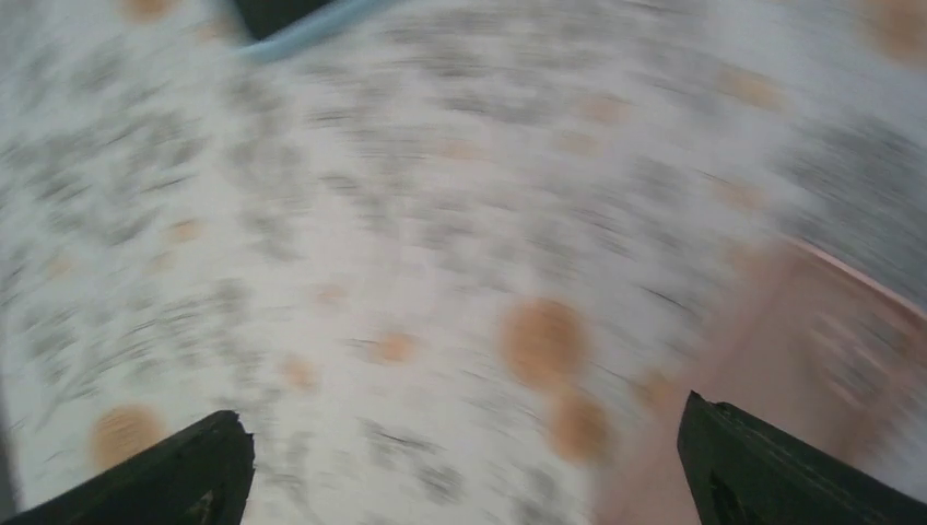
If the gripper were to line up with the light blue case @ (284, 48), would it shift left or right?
Left

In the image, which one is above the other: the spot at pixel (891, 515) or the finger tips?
The finger tips

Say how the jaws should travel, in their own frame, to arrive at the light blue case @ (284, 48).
0.093 metres to the left, 0.070 metres up, 0.171 metres forward

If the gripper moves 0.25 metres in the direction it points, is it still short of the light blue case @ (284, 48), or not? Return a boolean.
False

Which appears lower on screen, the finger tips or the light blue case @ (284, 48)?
The finger tips

